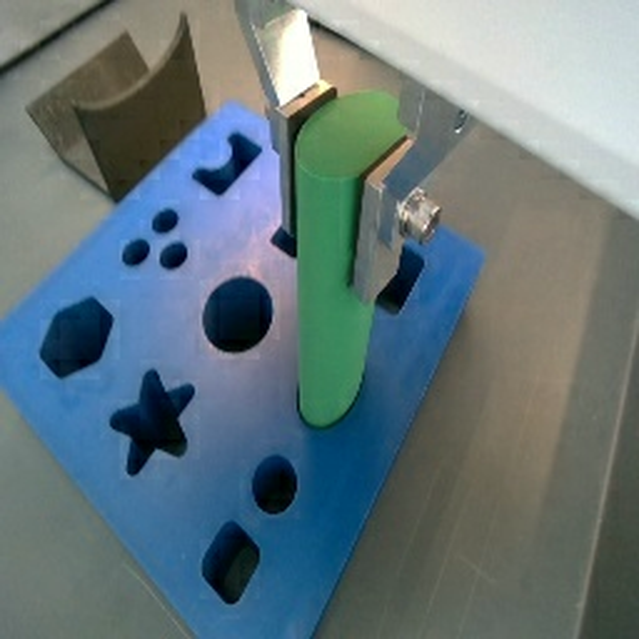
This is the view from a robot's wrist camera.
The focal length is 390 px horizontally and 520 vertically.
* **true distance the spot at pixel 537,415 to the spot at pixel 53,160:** 45.3 cm
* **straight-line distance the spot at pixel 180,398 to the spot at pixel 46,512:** 10.5 cm
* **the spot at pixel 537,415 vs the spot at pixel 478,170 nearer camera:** the spot at pixel 537,415
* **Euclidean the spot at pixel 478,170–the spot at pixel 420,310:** 18.5 cm
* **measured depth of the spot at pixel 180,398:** 22.4 cm
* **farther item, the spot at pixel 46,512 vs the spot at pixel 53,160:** the spot at pixel 53,160
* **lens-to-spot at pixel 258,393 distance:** 21.8 cm
